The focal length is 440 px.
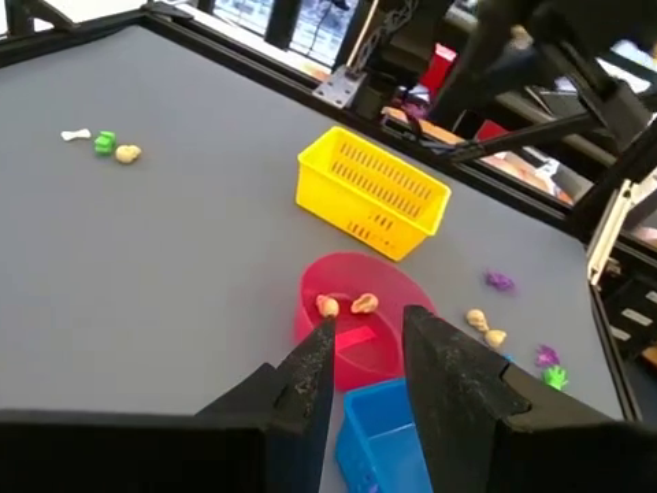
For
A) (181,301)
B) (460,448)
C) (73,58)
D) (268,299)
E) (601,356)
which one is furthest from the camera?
(73,58)

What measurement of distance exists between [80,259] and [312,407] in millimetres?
318

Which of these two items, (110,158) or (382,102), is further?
(382,102)

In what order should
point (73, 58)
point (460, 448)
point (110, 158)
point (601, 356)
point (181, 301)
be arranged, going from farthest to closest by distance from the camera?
point (73, 58), point (601, 356), point (110, 158), point (181, 301), point (460, 448)

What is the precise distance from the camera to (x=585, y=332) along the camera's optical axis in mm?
504

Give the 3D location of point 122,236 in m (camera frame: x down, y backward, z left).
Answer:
(-0.008, -0.355, 0.168)

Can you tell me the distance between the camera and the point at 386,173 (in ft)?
1.714

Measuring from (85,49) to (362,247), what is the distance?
1.401 ft

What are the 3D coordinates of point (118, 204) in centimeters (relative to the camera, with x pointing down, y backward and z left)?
(-3.6, -37.9, 18.3)

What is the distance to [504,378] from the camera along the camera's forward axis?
0.068 meters

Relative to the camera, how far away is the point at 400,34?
568mm

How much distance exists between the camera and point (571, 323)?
1.656 ft

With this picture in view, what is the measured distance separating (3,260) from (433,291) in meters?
0.368

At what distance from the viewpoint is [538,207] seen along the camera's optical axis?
67.2cm

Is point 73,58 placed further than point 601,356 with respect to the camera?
Yes

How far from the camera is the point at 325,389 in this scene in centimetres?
7.5

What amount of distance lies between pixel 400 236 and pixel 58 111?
36.7 cm

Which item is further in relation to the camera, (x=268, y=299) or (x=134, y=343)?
(x=268, y=299)

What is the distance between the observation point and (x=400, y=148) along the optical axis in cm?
66.9

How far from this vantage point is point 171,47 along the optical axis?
63.7 centimetres

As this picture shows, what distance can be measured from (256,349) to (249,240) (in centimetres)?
11.8

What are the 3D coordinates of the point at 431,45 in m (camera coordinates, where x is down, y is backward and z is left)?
(-0.258, -0.574, -0.132)

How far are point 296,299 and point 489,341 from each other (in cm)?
19.1
